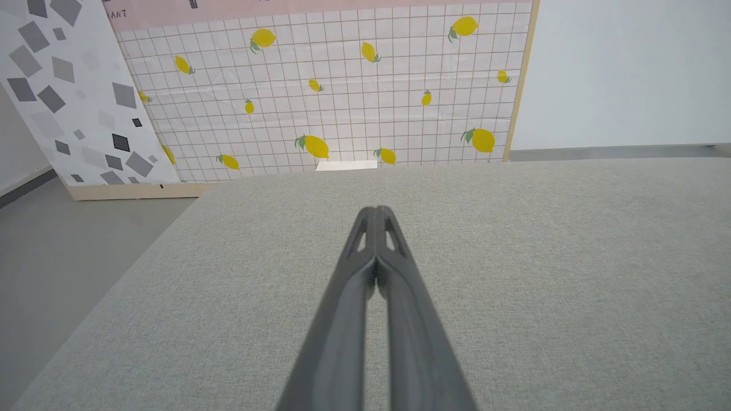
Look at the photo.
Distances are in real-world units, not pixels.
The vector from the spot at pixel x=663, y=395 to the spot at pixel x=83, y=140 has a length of one hundred fifty-nine centimetres.
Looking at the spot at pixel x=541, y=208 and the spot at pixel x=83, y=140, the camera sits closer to the spot at pixel x=541, y=208.
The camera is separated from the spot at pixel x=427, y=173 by forty-seven centimetres.
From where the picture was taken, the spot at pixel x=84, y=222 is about one hundred eight centimetres away.
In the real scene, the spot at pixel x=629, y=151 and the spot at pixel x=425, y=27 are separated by one hundred nine centimetres, point to point.
